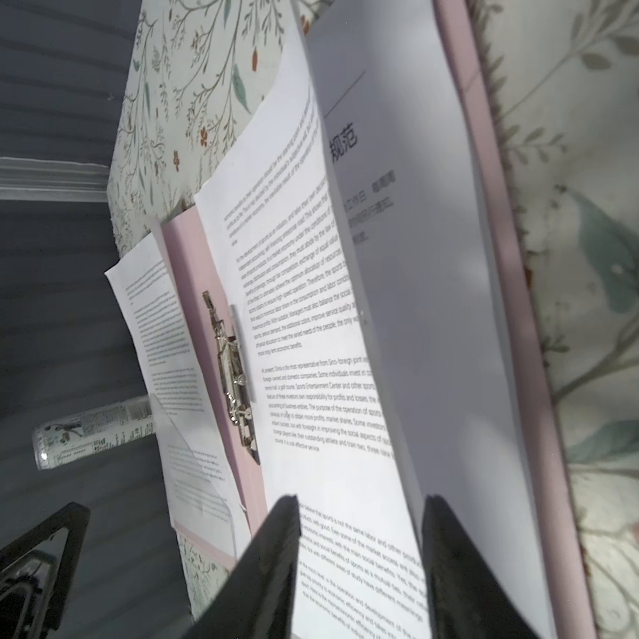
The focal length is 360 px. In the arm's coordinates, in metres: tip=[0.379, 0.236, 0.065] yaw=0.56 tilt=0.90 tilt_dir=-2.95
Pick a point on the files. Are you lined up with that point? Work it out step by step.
Files: pixel (311, 342)
Where the gripper would land, going straight down: (463, 448)
Gap right in the image ≈ -0.090 m
Gap up in the image ≈ 0.018 m
Image right, in the arm's axes = (cos(yaw), sin(yaw)) = (cos(0.56), sin(0.56)) = (0.847, 0.531)
Image up, in the arm's axes = (-sin(yaw), cos(yaw)) = (-0.531, 0.847)
Move = gap right × image right + gap up × image up = -0.090 × (0.847, 0.531) + 0.018 × (-0.531, 0.847) = (-0.086, -0.033) m
Goal = tip + move = (0.379, 0.236) + (-0.086, -0.033) = (0.293, 0.203) m
Length of the move = √((-0.086)² + (-0.033)²) = 0.092 m
Lined up (within 0.02 m)? 0.092 ≥ 0.02, so no
